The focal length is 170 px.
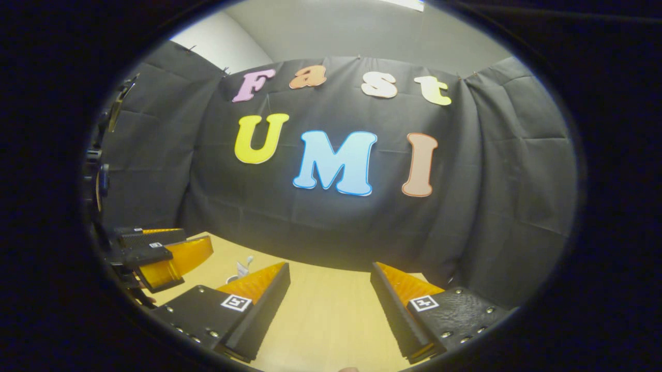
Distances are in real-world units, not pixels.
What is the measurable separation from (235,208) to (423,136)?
39.71 inches

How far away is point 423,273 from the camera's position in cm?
62.8

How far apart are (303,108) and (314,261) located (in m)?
0.86

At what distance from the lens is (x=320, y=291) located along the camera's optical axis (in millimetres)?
467

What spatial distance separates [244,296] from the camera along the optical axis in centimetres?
6.6

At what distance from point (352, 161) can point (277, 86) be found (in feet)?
2.42

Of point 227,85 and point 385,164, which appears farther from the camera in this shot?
point 227,85

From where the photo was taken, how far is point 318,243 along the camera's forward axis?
0.71 m

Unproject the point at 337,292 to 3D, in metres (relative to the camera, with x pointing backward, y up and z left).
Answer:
(-0.468, -0.390, -0.019)

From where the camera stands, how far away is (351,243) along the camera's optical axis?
691 mm

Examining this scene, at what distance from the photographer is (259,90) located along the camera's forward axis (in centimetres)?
80.9

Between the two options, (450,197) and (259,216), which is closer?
(450,197)

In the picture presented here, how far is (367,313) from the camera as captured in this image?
14.25 inches

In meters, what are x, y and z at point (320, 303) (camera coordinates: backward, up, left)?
(-0.403, -0.390, 0.035)

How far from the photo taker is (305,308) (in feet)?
1.21

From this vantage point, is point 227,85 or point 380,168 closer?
point 380,168

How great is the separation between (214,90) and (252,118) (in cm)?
68.3

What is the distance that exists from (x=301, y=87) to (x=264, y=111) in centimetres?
26.7

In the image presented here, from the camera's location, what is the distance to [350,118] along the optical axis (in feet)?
2.35

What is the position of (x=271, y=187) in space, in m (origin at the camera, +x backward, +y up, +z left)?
(-0.751, 0.017, 0.286)

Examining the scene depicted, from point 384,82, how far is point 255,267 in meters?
1.18
